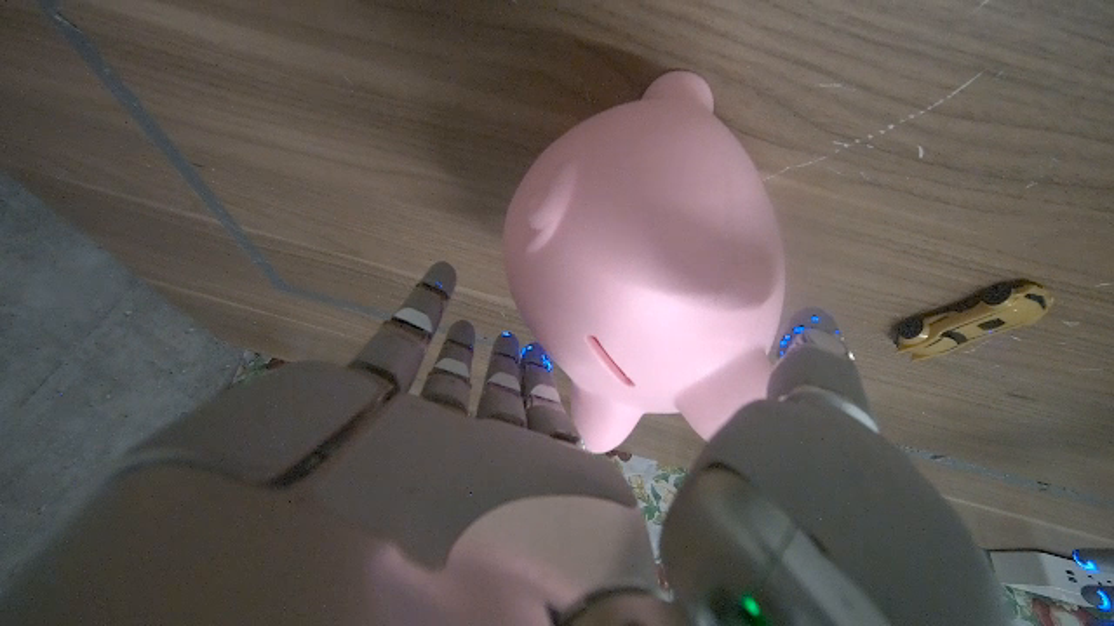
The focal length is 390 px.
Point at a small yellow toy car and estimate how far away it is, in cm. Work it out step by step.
Position in the image: (970, 317)
Edges: (964, 297), (979, 338)
Apparent size = sqrt((979 - 964)**2 + (338 - 297)**2) = 44 px
Physical size ~ 2.6 cm
Depth = focal length * physical size / apparent size = 390 * 2.6 / 44 = 23.0 cm
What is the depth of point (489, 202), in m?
0.255
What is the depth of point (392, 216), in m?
0.286
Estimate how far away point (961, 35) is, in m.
0.143
